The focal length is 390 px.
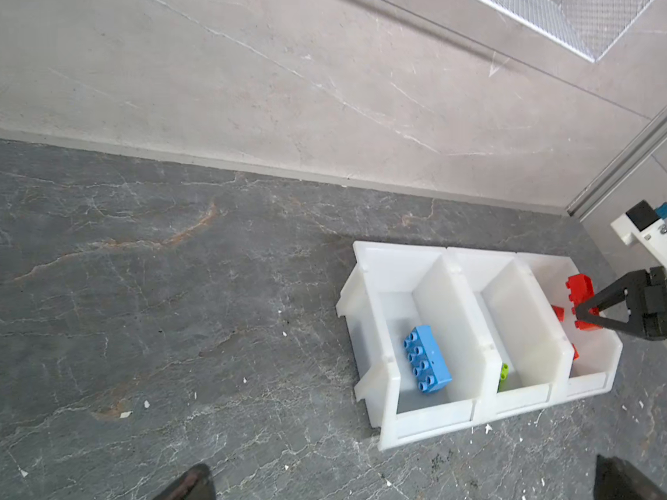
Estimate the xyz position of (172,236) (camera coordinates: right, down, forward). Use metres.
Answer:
(-0.156, -0.012, 0.441)

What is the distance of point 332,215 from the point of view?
0.539 meters

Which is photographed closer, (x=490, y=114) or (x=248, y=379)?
(x=248, y=379)

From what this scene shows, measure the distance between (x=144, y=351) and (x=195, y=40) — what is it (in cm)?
29.1

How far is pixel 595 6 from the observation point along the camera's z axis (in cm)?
40.8

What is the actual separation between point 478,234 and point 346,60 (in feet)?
1.078

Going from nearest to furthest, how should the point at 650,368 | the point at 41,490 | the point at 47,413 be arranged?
the point at 41,490, the point at 47,413, the point at 650,368

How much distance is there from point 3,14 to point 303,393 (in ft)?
1.316

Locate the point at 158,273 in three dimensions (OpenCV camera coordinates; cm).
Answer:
(-15.8, 2.2, 41.1)

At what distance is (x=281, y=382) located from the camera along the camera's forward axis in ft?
1.243

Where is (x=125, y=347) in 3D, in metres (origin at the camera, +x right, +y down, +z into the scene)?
(-0.165, 0.076, 0.362)

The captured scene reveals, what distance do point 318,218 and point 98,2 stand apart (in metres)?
0.278

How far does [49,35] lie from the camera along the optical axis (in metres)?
0.423

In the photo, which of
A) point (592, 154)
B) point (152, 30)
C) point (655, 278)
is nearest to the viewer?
point (655, 278)

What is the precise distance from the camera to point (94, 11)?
414 mm

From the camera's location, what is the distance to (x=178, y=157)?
20.62 inches

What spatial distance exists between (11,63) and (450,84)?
1.546ft

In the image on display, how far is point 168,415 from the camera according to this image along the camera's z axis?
337 millimetres

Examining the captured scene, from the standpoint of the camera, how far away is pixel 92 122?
1.609ft

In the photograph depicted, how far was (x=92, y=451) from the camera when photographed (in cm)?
31.2

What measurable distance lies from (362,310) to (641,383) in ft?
1.677

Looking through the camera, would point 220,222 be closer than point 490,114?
Yes

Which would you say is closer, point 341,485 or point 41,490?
point 41,490
